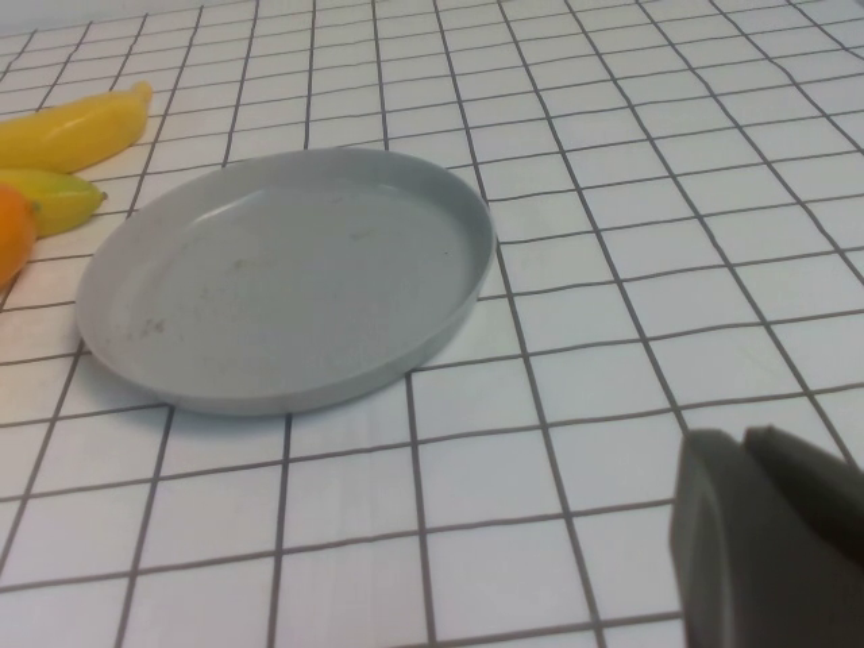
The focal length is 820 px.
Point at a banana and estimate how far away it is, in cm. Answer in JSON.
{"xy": [73, 135], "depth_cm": 48.2}
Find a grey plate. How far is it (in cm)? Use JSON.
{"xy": [284, 284], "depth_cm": 38.9}
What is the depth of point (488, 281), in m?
0.378
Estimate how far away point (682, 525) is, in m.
0.116
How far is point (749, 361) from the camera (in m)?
0.321
